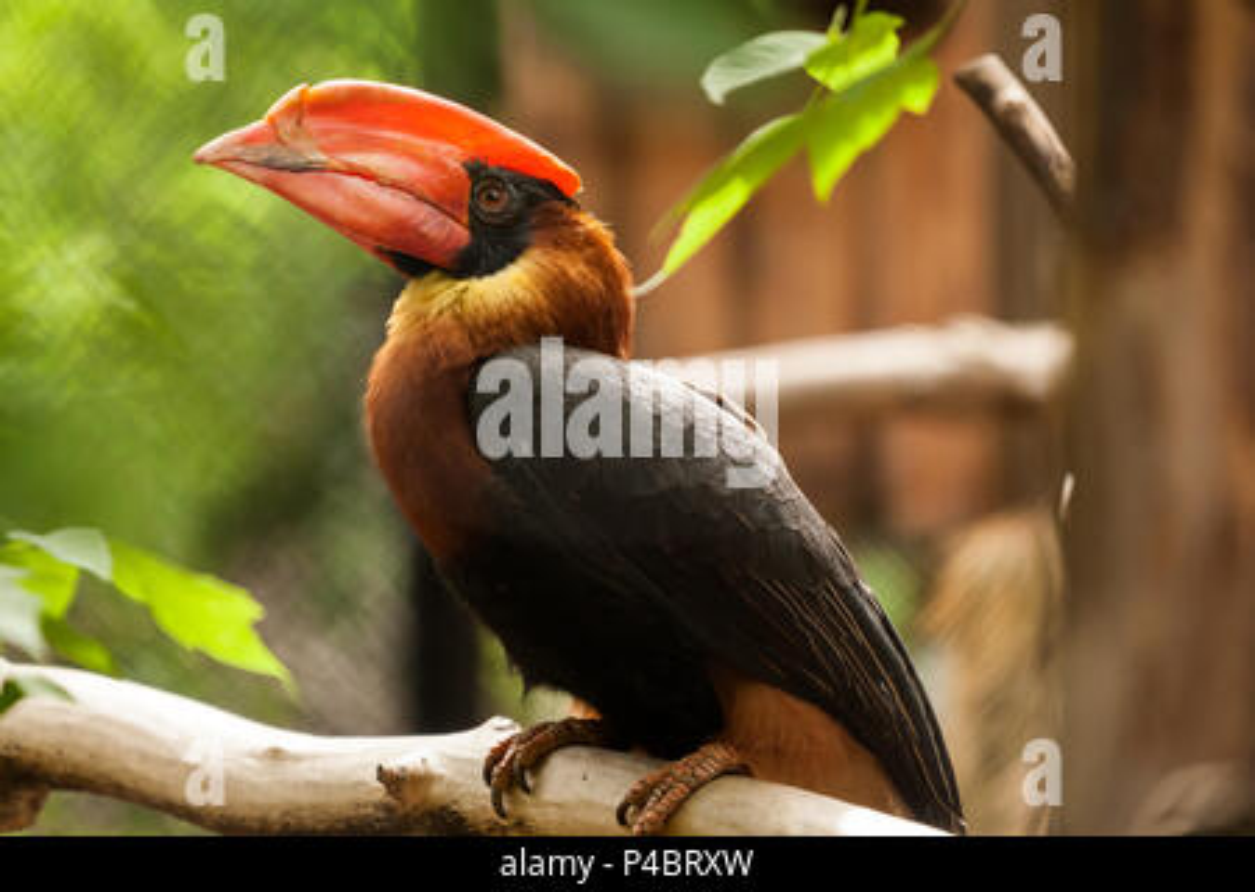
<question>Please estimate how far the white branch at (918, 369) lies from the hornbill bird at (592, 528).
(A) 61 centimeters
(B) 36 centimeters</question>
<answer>(B)</answer>
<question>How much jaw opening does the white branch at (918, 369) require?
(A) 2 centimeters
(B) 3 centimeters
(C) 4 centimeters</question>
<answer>(C)</answer>
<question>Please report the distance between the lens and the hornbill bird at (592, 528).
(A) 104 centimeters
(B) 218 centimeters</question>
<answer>(A)</answer>
